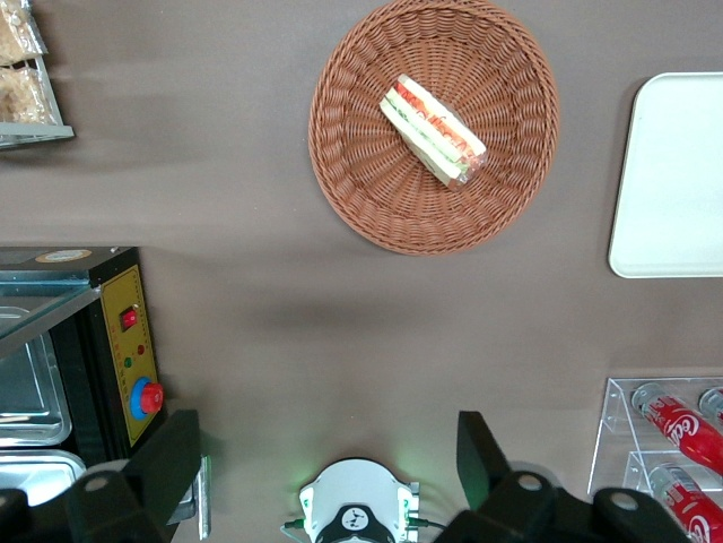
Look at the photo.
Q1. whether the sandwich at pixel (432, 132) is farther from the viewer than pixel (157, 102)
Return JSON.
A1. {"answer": false}

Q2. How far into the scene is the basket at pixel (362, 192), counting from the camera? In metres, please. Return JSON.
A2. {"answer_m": 0.574}

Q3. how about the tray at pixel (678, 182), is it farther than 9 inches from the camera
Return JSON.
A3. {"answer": true}

